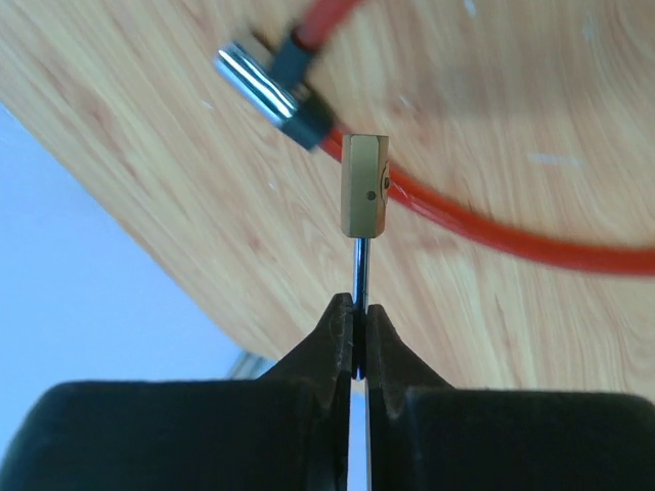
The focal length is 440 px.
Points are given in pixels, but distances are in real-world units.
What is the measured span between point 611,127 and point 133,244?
541 mm

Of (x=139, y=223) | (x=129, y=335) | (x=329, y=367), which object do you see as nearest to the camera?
(x=329, y=367)

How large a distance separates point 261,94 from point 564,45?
128 mm

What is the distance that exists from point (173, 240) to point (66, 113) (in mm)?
159

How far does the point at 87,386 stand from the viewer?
3.6 centimetres

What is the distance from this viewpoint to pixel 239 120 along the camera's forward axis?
27.0cm

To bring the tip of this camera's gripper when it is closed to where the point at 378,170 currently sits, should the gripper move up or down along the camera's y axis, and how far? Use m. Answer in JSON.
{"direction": "up", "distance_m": 0.037}

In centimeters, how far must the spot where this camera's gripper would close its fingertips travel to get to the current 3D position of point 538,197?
10.7

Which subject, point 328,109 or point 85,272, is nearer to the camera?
point 328,109

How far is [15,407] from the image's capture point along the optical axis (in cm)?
49.2

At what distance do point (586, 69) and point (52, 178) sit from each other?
513mm

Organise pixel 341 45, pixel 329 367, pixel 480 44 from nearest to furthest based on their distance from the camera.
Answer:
pixel 329 367
pixel 480 44
pixel 341 45

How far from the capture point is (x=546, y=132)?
6.69 inches

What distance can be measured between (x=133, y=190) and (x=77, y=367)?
24.1 cm

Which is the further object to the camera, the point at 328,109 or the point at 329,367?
the point at 328,109

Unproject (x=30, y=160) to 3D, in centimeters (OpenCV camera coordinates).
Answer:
(-30.1, -8.7, 47.2)

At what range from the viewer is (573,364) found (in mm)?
281

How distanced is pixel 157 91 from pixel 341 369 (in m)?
0.266

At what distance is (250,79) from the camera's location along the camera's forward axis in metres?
0.206

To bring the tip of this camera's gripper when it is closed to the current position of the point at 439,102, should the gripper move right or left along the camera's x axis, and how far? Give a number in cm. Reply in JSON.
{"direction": "right", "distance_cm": 3.7}

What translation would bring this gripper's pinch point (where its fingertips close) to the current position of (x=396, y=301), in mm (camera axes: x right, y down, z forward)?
(42, 23, 189)

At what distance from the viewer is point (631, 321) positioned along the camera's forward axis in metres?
0.223

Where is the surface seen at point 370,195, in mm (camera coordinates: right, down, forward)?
(10, -12, 104)

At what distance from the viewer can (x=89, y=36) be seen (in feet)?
0.937

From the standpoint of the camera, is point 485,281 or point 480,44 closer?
point 480,44

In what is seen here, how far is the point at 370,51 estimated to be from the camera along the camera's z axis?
186mm

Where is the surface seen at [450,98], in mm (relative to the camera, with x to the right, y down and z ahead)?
(52, -62, 182)
